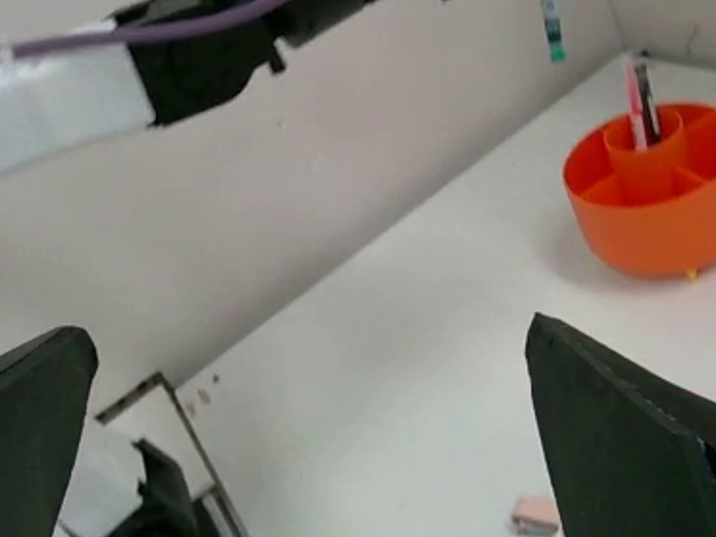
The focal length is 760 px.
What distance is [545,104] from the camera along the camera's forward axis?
0.997 meters

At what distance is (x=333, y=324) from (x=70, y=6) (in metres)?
0.413

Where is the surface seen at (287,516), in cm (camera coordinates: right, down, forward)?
(-6.0, 21.1, 65.2)

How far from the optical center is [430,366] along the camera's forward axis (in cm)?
71.0

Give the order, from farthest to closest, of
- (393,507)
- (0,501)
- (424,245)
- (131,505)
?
1. (424,245)
2. (393,507)
3. (131,505)
4. (0,501)

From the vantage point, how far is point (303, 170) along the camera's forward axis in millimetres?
873

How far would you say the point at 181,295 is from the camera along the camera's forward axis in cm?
86.0

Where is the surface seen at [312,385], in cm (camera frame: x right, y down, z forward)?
(-4.5, 11.6, 76.2)

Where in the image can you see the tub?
(663, 185)

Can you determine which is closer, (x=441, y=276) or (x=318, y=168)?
(x=441, y=276)

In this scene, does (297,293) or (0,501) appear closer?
(0,501)

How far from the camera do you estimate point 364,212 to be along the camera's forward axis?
93.0 cm

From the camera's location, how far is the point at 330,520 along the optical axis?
24.78 inches

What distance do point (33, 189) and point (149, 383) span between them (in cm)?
26.3

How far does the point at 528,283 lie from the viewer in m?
0.736

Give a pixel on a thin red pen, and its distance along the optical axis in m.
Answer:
[636,101], 0.642 m

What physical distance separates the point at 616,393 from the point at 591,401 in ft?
0.033

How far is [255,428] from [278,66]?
0.428 m

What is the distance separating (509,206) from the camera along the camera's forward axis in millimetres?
839
